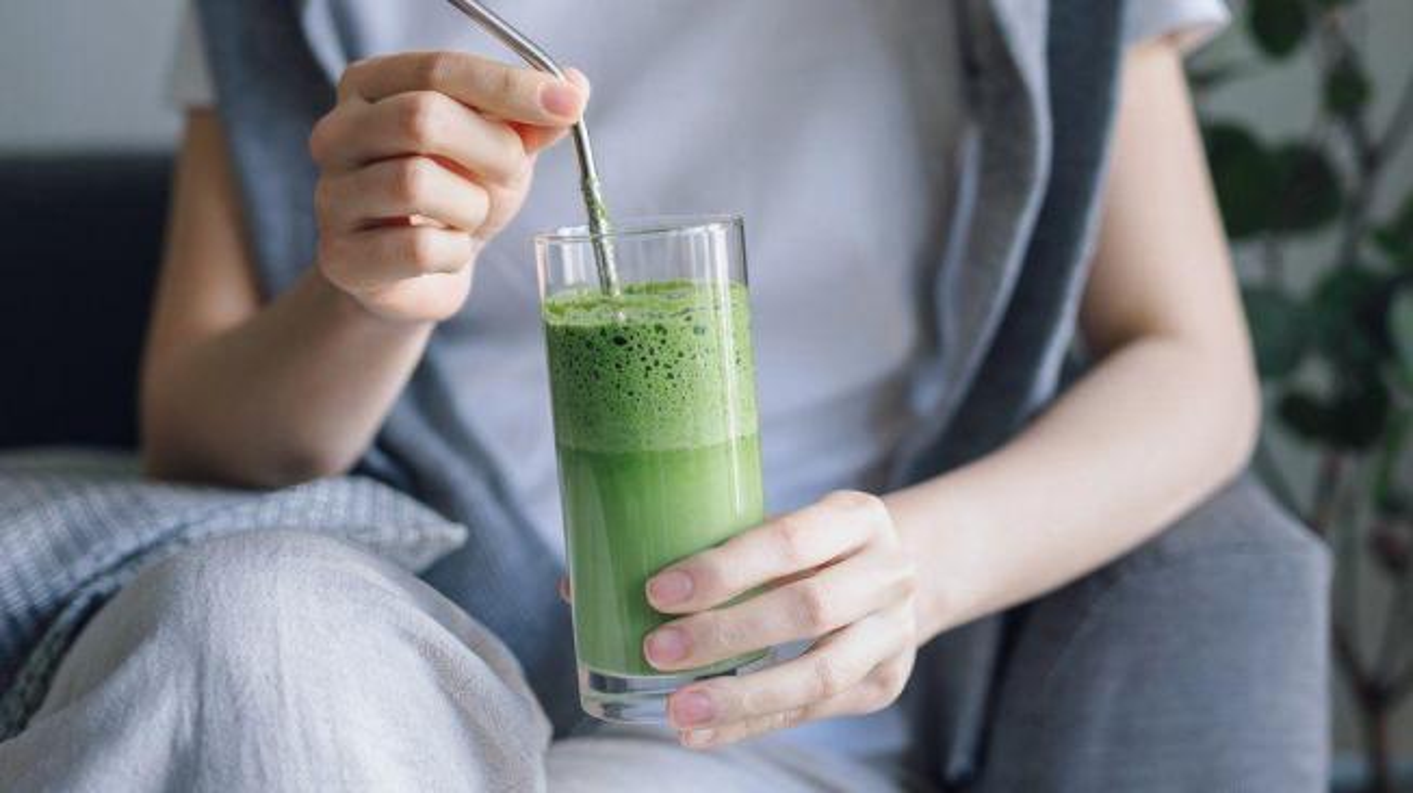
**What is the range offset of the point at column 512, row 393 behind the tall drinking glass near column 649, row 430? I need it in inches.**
Approximately 11.2 inches

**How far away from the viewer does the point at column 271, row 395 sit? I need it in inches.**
Approximately 35.7 inches

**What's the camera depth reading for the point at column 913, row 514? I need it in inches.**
Approximately 32.9 inches

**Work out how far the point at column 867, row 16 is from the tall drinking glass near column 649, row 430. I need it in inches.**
Approximately 12.3 inches

